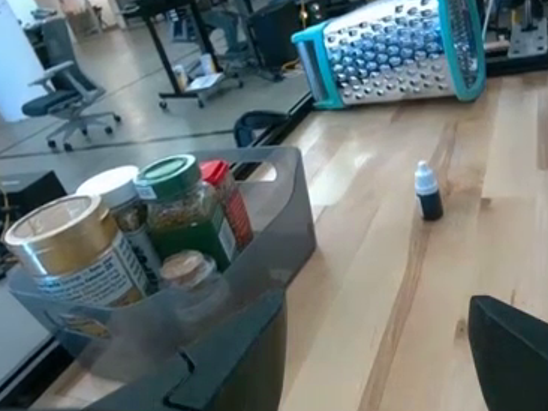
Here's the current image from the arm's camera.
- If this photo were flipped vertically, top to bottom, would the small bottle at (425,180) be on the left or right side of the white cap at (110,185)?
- right
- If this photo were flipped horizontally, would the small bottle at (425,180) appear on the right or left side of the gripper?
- left
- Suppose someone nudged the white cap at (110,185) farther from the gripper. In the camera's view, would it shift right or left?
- left
